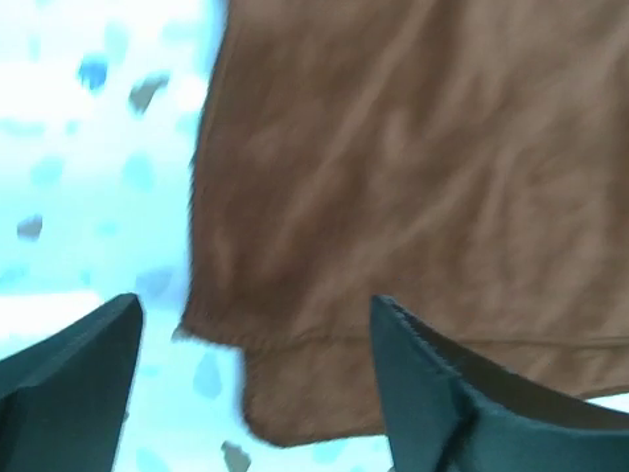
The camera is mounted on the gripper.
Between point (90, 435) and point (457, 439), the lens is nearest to point (457, 439).
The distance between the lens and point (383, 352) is 5 inches.
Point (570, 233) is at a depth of 10 inches.
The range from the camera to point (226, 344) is 9 inches.
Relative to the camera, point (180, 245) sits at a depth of 8 inches.
